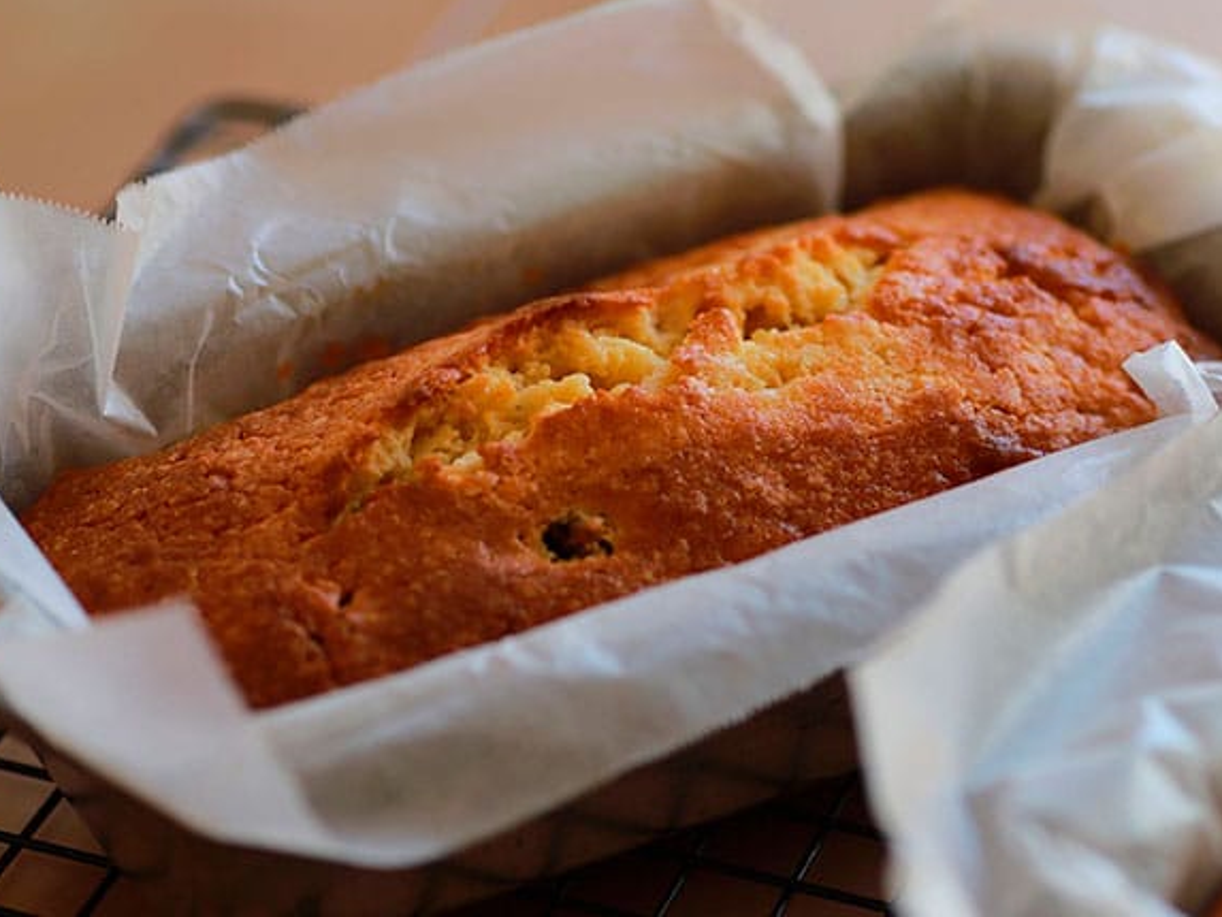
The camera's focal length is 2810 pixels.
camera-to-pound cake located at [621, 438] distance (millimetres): 416
